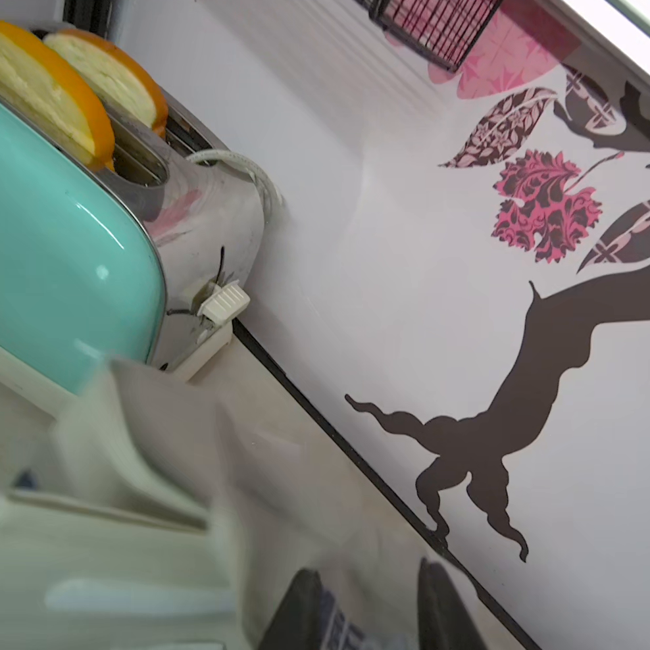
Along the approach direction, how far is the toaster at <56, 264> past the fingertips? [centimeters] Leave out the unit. 20.1
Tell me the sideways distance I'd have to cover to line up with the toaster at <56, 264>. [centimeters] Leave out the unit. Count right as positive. -19.5
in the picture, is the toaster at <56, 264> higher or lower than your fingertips higher
